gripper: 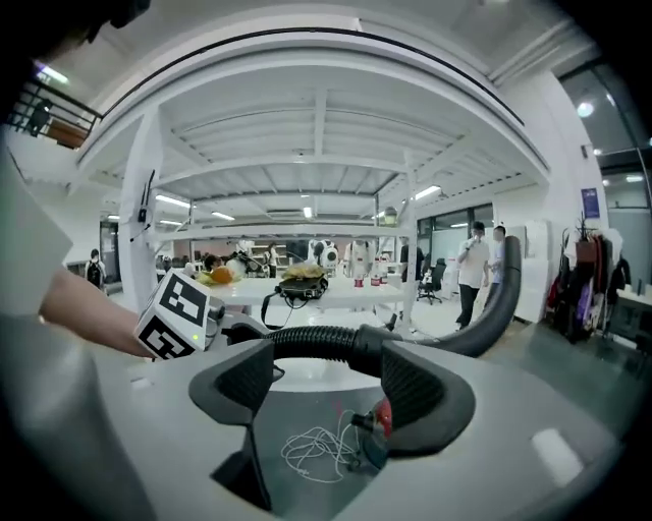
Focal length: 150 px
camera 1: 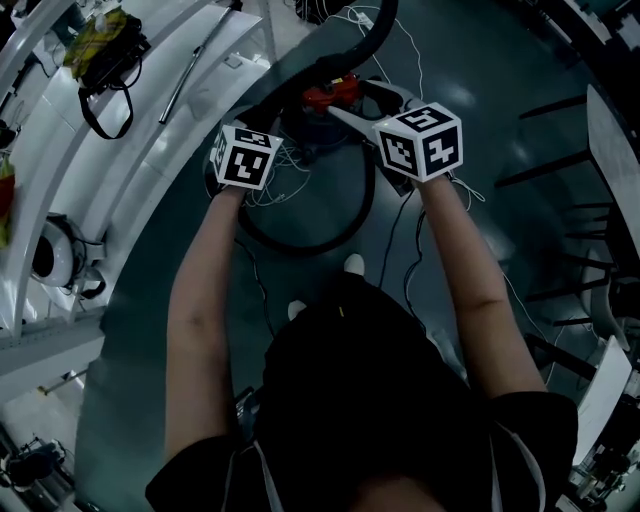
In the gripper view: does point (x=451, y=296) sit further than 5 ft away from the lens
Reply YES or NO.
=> YES
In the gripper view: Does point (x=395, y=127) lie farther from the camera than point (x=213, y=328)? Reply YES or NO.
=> YES
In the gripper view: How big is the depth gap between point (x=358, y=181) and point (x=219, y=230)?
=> 1.2 ft
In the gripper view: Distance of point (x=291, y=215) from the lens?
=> 17.4 ft
